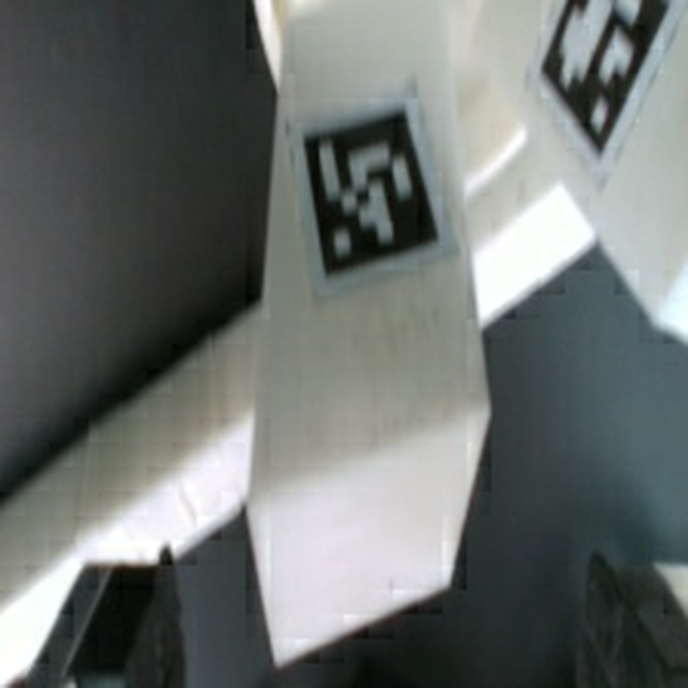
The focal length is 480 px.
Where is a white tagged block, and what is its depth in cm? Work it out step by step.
Location: (373, 403)
Endpoints: (264, 324), (479, 340)
Apparent size = √((479 − 264)² + (340 − 324)²) = 216 px
Real size ≈ 3.3 cm
Distance from the camera = focal length × real size / apparent size = 480 × 3.3 / 216 = 7.3 cm
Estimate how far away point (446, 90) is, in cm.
9.5
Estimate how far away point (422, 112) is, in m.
0.093
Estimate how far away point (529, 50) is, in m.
0.120
